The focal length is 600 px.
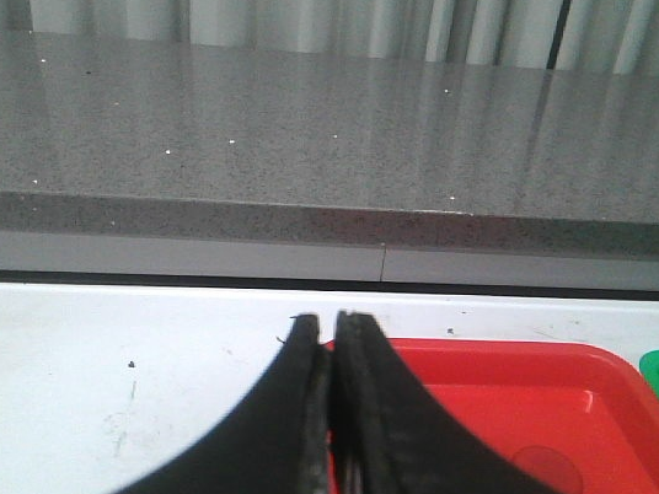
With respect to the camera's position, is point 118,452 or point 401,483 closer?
point 401,483

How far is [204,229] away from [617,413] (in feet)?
1.257

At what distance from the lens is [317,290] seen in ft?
2.017

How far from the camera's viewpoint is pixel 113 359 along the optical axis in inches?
19.88

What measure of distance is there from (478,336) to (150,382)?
29.2cm

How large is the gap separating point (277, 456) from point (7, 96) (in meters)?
0.831

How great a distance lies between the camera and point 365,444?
0.271ft

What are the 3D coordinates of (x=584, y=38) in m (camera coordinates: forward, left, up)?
(1.154, -0.495, 0.404)

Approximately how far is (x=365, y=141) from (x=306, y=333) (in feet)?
2.061

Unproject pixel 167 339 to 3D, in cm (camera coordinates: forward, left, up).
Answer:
(53.1, 14.0, -8.0)

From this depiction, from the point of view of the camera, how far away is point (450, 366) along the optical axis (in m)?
0.495

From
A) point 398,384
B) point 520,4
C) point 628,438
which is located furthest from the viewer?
point 520,4

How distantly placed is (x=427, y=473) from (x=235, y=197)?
0.513 meters

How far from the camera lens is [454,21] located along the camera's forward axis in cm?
114.7

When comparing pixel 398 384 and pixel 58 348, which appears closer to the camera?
pixel 398 384

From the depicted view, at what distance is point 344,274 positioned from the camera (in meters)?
0.611

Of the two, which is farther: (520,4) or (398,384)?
(520,4)

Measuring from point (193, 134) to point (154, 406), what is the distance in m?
0.348

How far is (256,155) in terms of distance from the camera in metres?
0.662

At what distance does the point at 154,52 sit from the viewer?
1.040 meters

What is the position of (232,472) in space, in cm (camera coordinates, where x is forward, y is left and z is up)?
(6.8, 1.1, -2.5)

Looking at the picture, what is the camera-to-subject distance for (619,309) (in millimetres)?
620

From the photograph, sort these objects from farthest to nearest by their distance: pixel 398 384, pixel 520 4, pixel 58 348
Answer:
pixel 520 4 > pixel 58 348 > pixel 398 384
